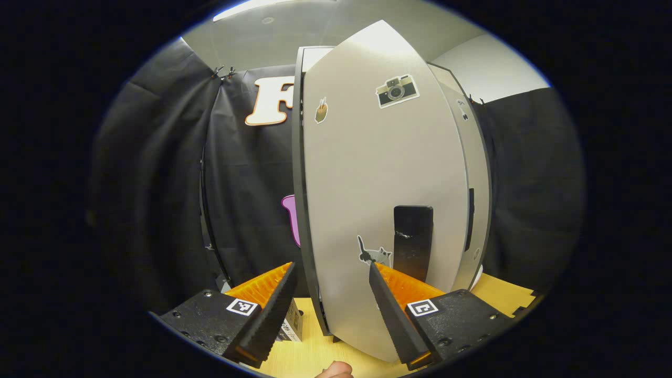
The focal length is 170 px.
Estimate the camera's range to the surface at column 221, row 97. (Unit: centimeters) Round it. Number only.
54
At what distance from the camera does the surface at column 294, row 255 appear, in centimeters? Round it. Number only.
65
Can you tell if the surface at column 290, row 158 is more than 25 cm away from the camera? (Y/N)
Y
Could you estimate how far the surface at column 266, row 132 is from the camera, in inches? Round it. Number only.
23
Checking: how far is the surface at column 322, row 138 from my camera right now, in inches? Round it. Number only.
10
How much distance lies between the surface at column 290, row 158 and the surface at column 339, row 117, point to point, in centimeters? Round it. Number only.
43
